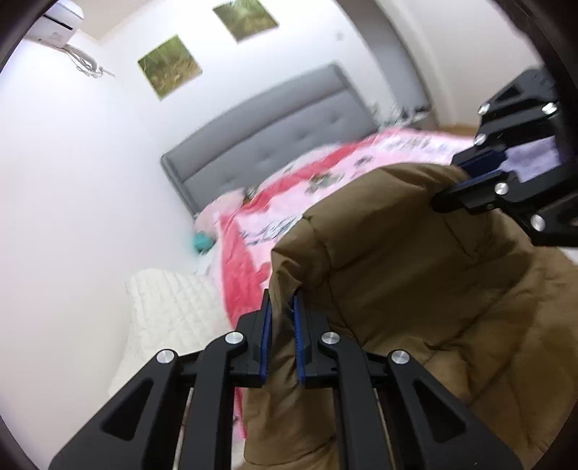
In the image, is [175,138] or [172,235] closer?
[172,235]

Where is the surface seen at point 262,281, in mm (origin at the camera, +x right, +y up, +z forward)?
(-65, -100, 571)

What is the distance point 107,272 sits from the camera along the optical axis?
49.3cm

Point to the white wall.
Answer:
(72, 181)

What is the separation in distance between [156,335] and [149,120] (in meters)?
1.641

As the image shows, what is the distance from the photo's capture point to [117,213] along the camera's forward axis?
0.670 m

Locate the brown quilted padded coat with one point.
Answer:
(415, 289)

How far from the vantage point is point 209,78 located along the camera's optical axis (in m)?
1.229

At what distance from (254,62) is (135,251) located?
1.527 metres

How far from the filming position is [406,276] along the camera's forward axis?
0.445 ft

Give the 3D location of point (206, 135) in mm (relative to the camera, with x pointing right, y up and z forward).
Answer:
(-571, 747, 1350)

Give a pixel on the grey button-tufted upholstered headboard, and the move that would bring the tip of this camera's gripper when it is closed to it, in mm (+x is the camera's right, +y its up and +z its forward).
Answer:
(267,145), offset (-135, 690, 1265)

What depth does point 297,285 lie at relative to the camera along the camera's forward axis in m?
0.118

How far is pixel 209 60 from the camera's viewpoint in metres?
1.169

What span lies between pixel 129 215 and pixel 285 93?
1.293m

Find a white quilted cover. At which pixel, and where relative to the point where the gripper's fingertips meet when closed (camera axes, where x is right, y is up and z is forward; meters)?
[170, 307], offset (-0.203, -0.078, 0.204)

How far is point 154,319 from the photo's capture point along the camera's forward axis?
299 mm

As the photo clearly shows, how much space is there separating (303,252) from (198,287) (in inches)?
14.21

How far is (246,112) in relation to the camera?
1.345 metres

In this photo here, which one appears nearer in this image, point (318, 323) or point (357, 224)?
point (318, 323)
